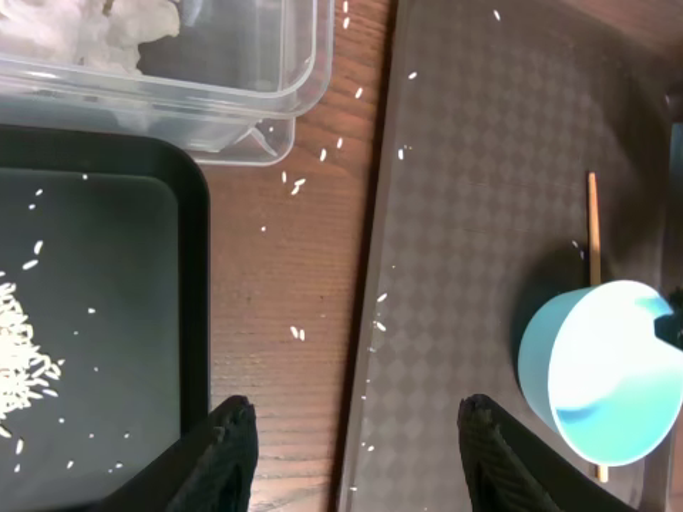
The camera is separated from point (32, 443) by 209 mm.
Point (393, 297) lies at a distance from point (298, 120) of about 118 mm.
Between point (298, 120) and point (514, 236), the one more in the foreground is point (298, 120).
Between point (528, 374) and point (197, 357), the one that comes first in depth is point (197, 357).
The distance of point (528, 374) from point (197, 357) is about 215 mm.
